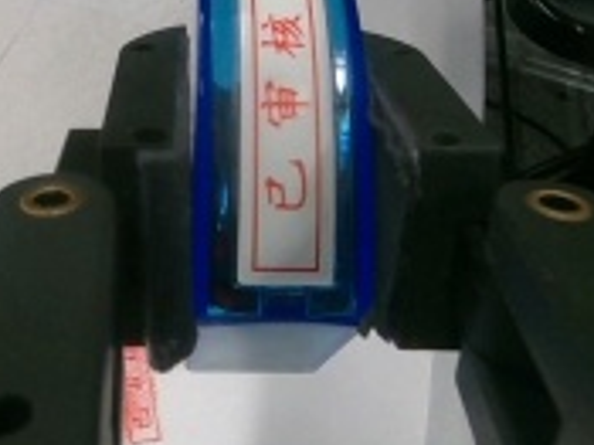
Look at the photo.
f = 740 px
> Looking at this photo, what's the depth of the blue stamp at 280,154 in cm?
approximately 9.7 cm
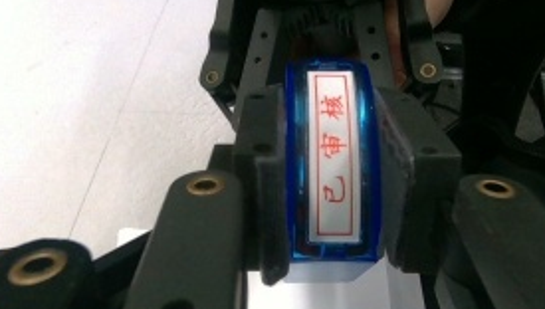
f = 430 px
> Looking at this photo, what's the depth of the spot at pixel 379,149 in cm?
approximately 10.6 cm
